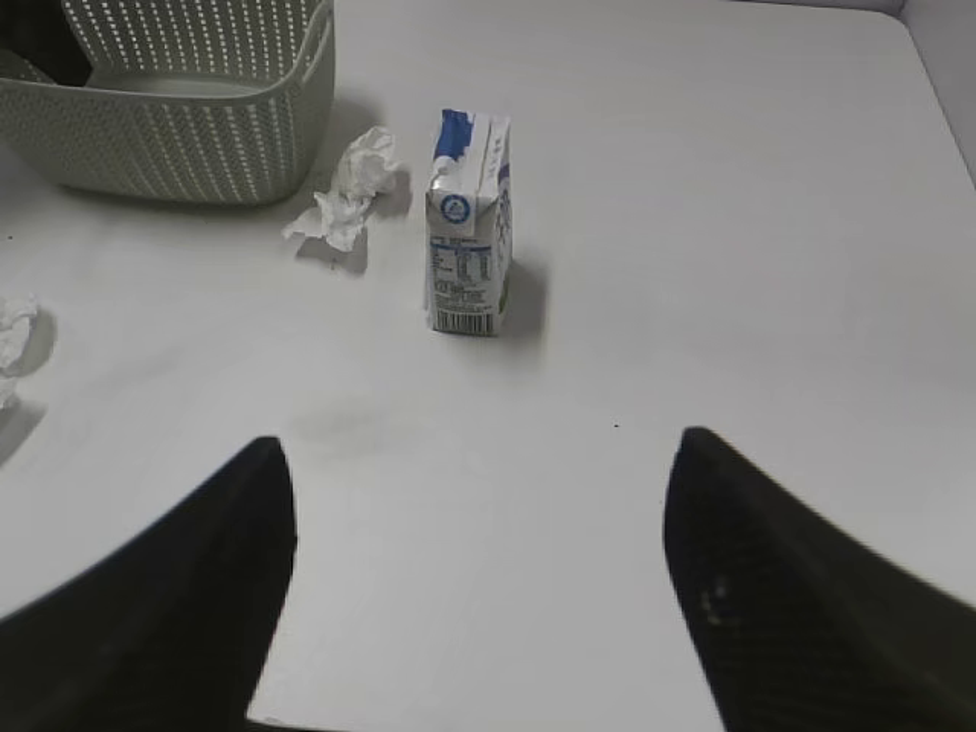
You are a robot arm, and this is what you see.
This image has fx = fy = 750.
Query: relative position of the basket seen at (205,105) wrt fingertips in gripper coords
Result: Left by 134 millimetres; up by 23 millimetres; forward by 295 millimetres
